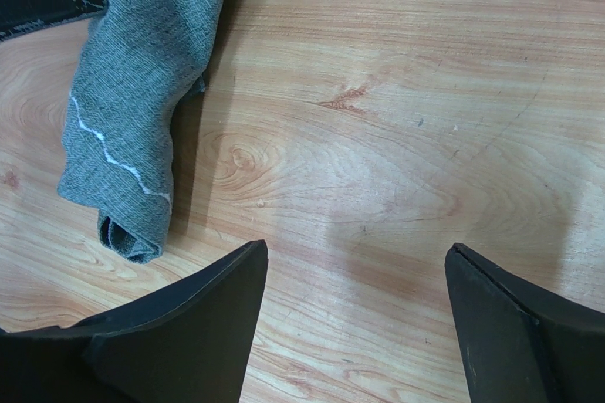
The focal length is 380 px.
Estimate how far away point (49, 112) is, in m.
0.251
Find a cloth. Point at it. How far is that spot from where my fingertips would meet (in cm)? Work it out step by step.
Where the fingertips would meet: pixel (353, 253), depth ≈ 14.9 cm
Cloth: pixel (147, 47), depth ≈ 17.3 cm
Ahead = object depth − fingertip depth = 17.3 − 14.9 = 2.4 cm
Right of the fingertips ≈ -9.5 cm
Down from the fingertips ≈ -9.2 cm
Distance = √(ahead² + right² + down²) = √(2.4² + (-9.5)² + (-9.2)²) = 13.4 cm
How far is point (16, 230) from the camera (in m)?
0.272
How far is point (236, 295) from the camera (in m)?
0.116
